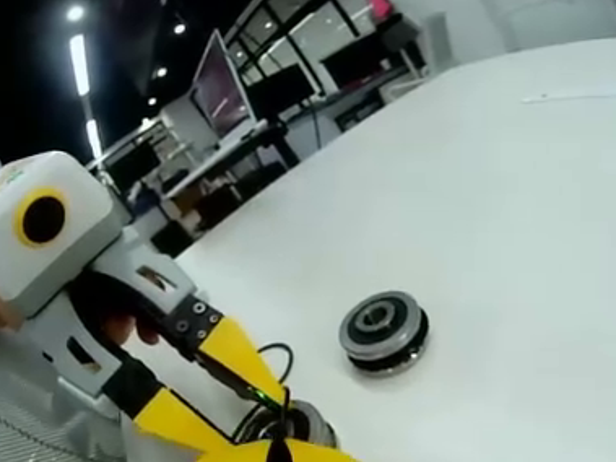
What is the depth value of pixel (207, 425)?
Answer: It's about 11.3cm away.
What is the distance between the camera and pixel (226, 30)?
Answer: Maybe 352.7cm.
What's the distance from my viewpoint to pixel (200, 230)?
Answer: Maybe 337.9cm.
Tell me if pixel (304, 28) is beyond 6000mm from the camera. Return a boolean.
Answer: false
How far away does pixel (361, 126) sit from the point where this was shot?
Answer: The camera is 76.5cm from pixel (361, 126).
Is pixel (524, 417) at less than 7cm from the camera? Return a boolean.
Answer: false
